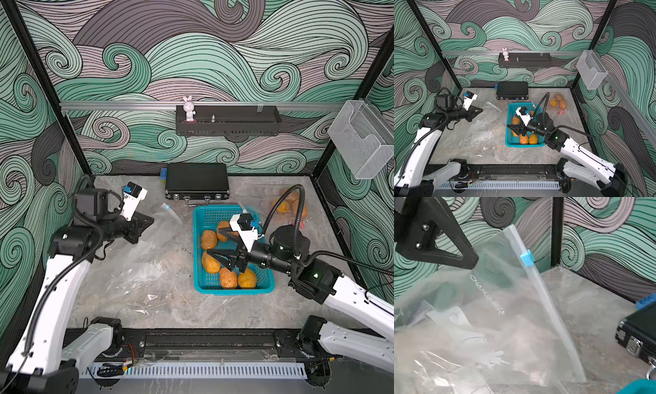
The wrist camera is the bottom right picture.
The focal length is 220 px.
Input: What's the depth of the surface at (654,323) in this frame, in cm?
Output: 53.2 centimeters
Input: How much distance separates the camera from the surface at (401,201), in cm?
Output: 18.6 centimeters
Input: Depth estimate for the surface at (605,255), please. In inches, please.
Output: 30.4 inches
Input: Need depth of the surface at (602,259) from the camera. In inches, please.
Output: 31.0 inches
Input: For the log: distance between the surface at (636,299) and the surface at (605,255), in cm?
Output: 15.7 centimeters
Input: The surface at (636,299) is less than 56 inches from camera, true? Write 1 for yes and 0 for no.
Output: 1
